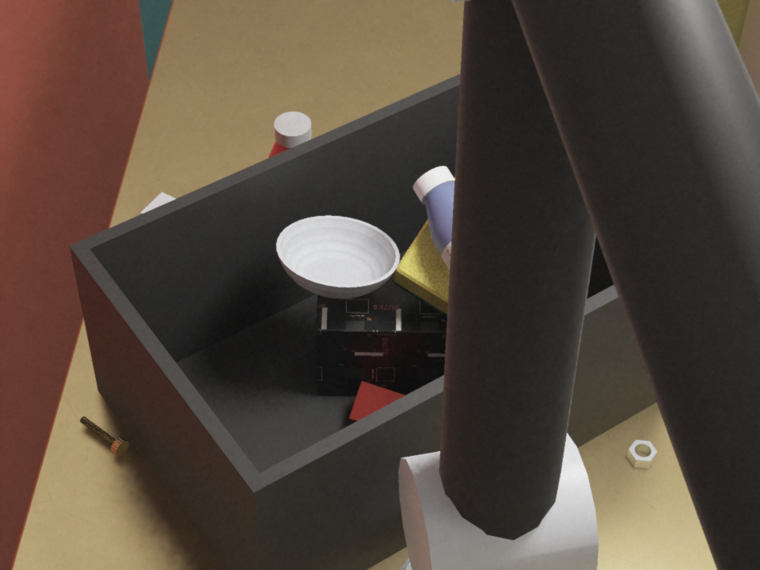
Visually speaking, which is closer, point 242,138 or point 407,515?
point 407,515

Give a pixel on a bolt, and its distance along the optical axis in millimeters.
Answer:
(115, 444), 1192 millimeters

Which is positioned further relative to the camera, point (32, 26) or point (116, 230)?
point (32, 26)

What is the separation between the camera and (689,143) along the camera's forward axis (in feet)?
1.825

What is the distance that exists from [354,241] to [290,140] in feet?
0.342

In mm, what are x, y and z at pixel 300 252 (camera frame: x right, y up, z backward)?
(-61, 25, -1187)

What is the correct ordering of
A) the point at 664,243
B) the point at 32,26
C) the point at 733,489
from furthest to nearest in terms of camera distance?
the point at 32,26
the point at 664,243
the point at 733,489

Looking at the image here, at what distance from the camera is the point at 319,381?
1.226 meters

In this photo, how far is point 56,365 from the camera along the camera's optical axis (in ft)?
7.364

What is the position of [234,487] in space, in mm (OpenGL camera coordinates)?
(-95, -133, -1009)

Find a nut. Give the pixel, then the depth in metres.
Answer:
[643,448], 1.207 metres

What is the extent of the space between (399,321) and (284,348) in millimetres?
131

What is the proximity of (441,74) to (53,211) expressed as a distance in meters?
0.839

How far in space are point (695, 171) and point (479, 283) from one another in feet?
0.859

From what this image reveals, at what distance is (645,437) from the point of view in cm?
122.0

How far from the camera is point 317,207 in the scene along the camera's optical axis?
124.0 centimetres

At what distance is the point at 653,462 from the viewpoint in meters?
1.204

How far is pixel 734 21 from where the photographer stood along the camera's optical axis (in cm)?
267.6

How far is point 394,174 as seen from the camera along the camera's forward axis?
1.271 m
